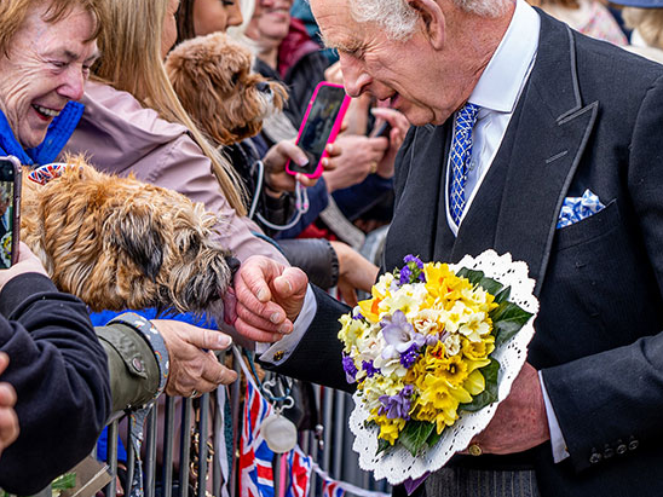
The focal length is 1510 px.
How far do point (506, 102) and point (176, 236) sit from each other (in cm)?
66

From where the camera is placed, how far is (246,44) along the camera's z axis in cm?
471

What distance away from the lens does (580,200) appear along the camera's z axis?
267cm

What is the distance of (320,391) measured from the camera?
4.08 meters

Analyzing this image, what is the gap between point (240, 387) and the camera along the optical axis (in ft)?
11.4

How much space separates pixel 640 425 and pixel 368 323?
0.50 meters

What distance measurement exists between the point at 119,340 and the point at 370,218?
2.73 m

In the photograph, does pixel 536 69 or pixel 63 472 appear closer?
pixel 63 472

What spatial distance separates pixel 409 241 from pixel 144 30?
1.00 m

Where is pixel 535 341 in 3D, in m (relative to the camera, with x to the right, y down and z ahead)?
(0.37, 0.17, 2.73)

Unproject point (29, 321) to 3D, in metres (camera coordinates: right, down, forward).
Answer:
(-0.45, 0.11, 2.25)

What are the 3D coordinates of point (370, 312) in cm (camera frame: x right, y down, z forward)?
(7, 11, 264)

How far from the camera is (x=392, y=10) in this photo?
2.73m

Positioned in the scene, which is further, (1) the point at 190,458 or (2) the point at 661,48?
(2) the point at 661,48

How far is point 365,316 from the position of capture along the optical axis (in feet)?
8.70

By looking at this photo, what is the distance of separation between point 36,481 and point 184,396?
69 centimetres

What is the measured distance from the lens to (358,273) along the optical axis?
4.03 meters

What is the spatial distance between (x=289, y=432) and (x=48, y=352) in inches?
50.7

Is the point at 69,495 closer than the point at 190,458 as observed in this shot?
Yes

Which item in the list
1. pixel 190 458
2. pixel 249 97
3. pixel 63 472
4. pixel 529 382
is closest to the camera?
pixel 63 472

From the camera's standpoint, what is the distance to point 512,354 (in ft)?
8.28

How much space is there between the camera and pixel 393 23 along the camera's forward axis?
2.74 m

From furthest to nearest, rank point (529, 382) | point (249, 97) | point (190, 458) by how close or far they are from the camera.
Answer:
point (249, 97)
point (190, 458)
point (529, 382)
